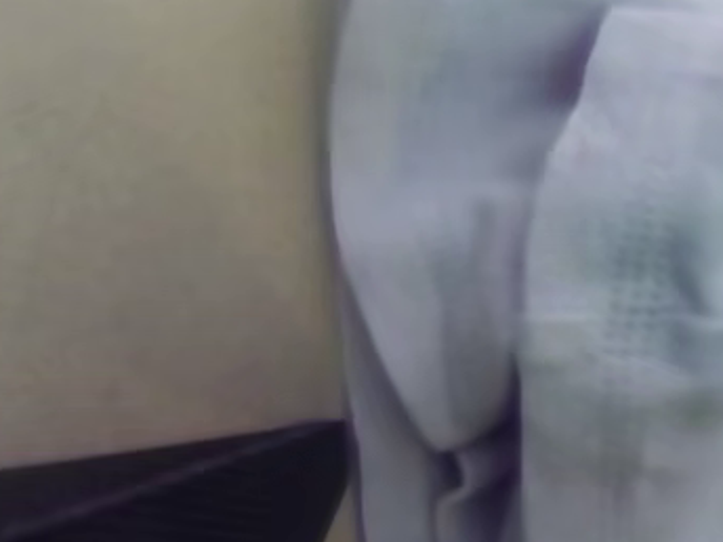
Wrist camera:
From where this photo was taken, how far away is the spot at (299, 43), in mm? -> 123 millimeters
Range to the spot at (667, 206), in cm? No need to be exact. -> 9 centimeters
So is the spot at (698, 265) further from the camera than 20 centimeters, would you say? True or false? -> false
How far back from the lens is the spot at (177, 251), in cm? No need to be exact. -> 12 centimeters
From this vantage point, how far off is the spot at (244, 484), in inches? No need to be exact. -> 3 inches
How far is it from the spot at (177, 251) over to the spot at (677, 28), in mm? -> 86 millimeters
